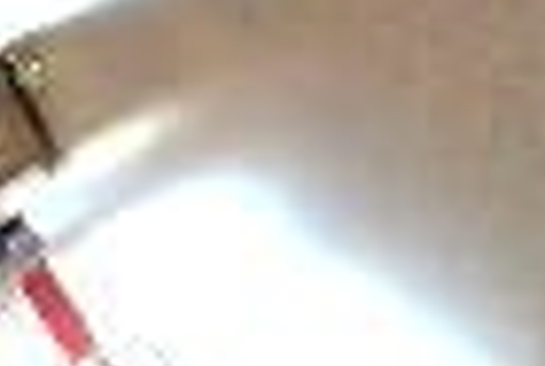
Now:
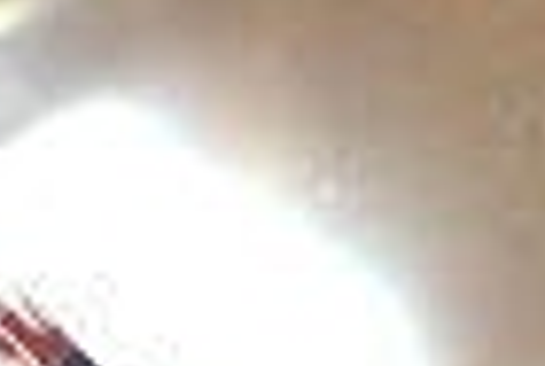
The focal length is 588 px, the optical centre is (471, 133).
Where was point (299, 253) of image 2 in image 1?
out of view
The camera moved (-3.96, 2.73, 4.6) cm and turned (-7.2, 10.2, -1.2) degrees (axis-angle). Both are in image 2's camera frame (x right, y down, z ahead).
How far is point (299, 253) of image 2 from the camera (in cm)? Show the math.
In image 1: out of view, so can't triangulate
Depth by eye ≈ 15.0 cm
